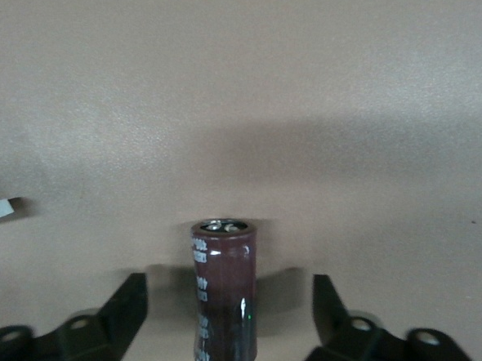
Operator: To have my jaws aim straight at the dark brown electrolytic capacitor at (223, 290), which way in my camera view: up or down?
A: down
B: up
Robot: B
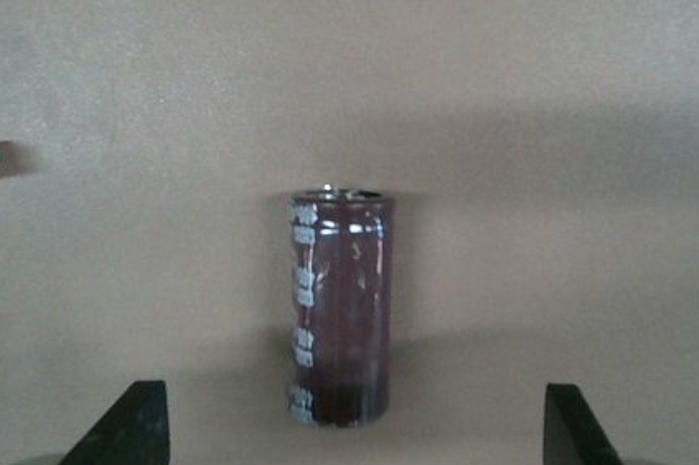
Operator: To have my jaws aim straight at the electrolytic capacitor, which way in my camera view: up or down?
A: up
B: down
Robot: A
